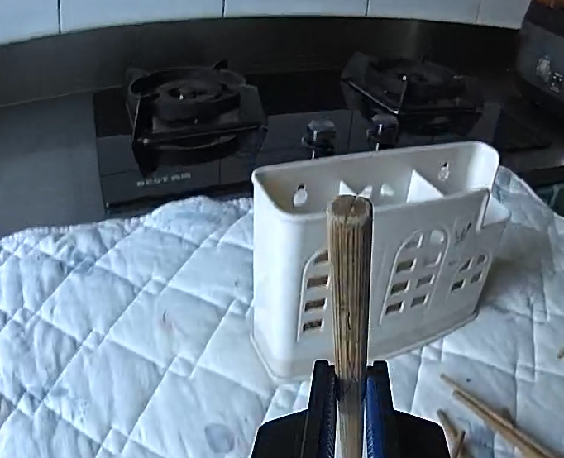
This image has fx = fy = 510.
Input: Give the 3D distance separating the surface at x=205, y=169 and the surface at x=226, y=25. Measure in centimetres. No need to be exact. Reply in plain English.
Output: Measured in 3D, the distance from the surface at x=205, y=169 to the surface at x=226, y=25 is 44 centimetres.
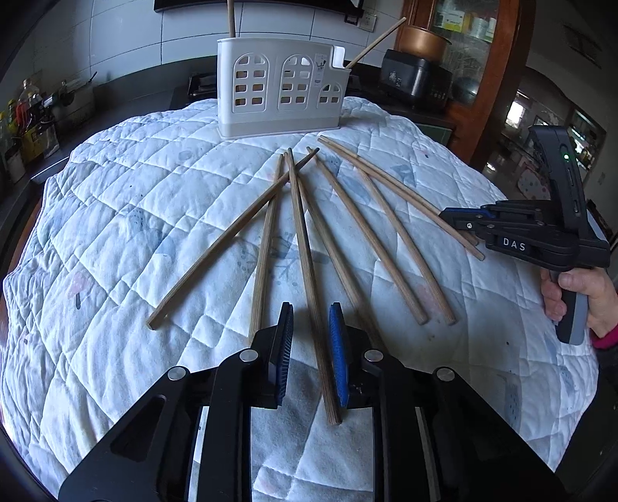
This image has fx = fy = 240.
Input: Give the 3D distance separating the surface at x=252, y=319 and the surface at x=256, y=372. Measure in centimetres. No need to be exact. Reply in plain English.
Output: Measured in 3D, the distance from the surface at x=252, y=319 to the surface at x=256, y=372 is 6 centimetres.
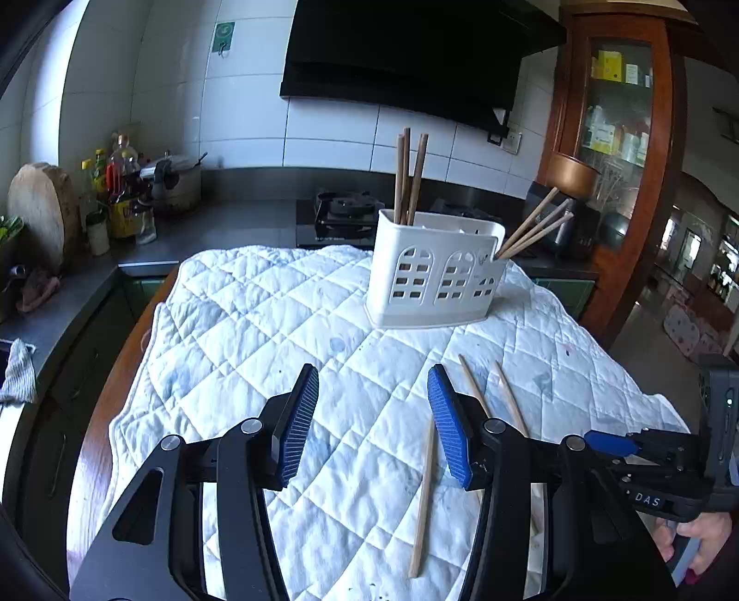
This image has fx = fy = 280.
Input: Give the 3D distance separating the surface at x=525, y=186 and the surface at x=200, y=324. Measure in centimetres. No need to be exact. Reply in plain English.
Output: Measured in 3D, the distance from the surface at x=525, y=186 to the surface at x=200, y=324 is 143 centimetres.
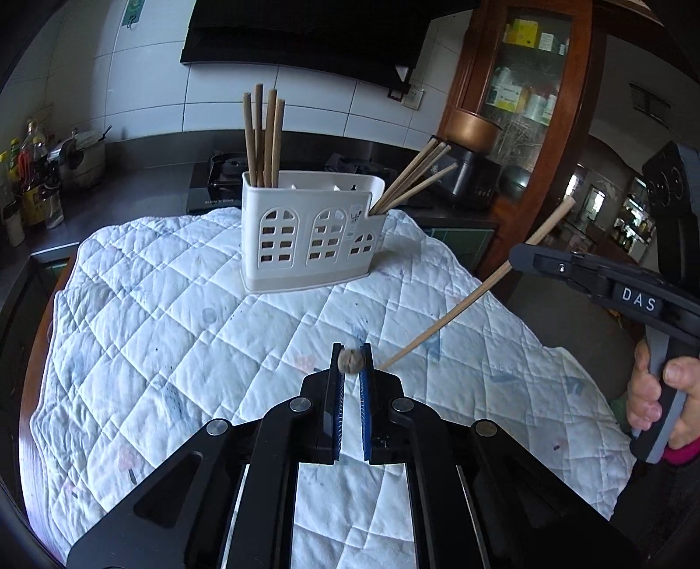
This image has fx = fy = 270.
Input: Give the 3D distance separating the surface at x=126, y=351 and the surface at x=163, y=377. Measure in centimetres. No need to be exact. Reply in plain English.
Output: Measured in 3D, the distance from the surface at x=126, y=351 to the surface at x=163, y=377 is 6 centimetres.
